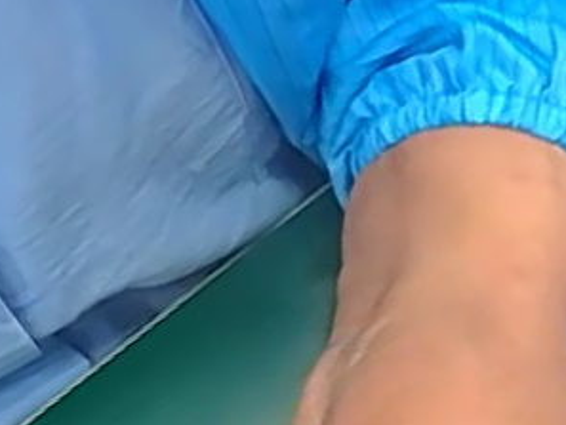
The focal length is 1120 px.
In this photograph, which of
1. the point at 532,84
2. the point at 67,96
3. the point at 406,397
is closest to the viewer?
the point at 406,397

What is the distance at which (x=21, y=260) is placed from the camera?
25.4 centimetres

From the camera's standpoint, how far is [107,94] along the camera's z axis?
24.0cm

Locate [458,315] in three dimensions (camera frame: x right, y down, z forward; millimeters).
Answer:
(33, 19, 207)

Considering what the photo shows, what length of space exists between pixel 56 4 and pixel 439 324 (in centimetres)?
9.6

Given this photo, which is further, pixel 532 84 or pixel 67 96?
pixel 532 84

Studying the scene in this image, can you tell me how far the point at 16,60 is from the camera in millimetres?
222

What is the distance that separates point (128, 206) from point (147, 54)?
0.124 feet

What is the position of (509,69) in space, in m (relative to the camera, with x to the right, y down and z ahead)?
(0.052, -0.032, 0.258)

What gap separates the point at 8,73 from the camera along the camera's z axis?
223mm

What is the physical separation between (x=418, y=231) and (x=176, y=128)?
64mm

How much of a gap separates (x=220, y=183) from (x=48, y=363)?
2.84 inches

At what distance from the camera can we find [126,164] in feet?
0.84

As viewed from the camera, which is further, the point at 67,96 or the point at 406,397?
the point at 67,96

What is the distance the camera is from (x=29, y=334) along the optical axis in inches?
10.52

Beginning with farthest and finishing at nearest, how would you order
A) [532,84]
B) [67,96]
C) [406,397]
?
[532,84]
[67,96]
[406,397]

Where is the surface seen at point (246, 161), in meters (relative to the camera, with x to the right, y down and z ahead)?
(-0.010, -0.014, 0.302)

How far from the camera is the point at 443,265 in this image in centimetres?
22.0

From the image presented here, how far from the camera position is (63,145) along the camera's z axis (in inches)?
9.34

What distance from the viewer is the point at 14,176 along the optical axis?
0.23m

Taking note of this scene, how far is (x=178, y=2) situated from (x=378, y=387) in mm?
100

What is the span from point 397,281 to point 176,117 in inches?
2.71
